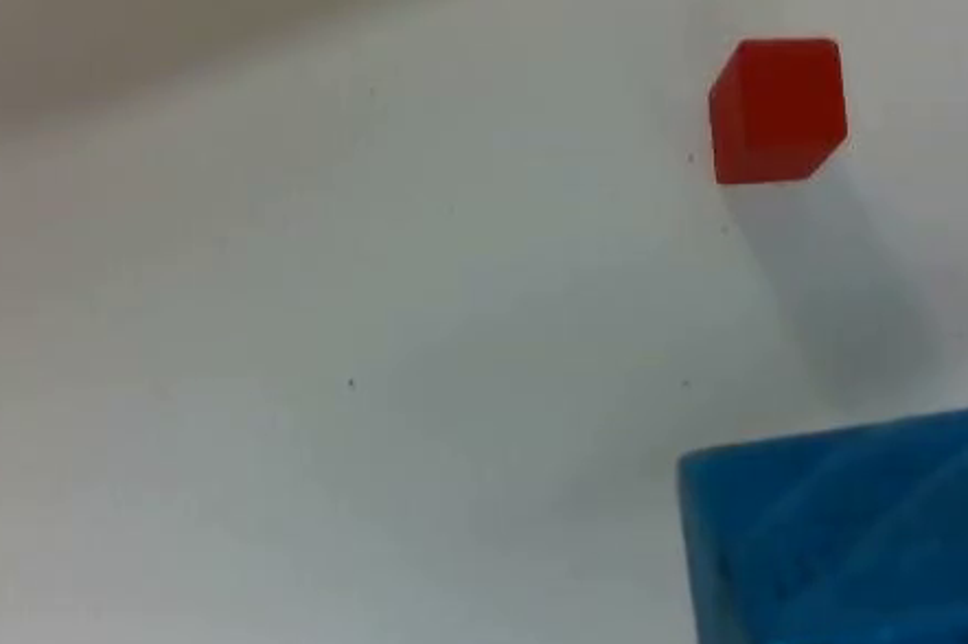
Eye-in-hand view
A grasp on the small red block @ [778, 117] requires a jaw opening of about 0.04m.
Comparing the small red block @ [778, 117] and the large blue block @ [962, 612], the more distant object is the small red block.
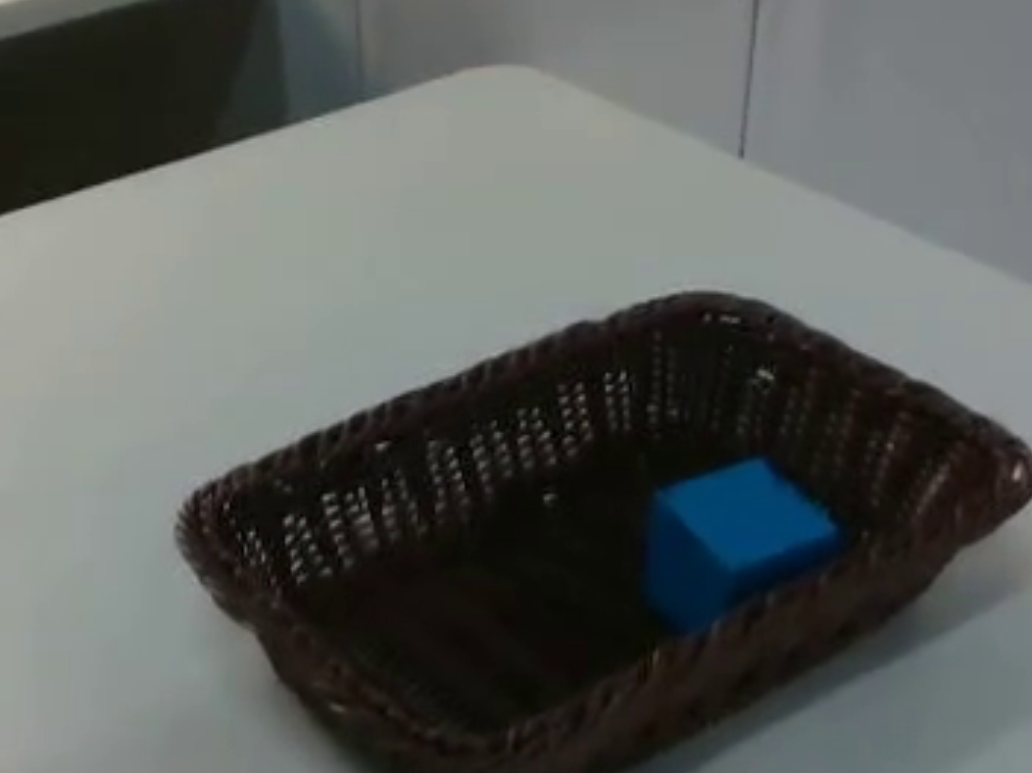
A grasp on the small blue cube @ [736, 530] requires a jaw opening of about 0.07m.
